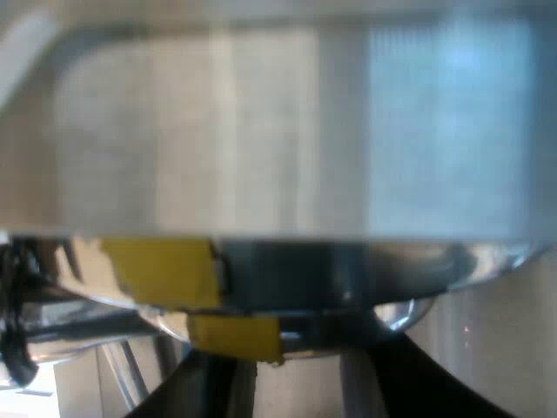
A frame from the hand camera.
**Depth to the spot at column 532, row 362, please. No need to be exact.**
17 centimetres

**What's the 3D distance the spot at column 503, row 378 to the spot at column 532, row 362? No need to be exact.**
1 centimetre

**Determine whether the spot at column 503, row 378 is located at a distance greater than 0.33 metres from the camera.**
no

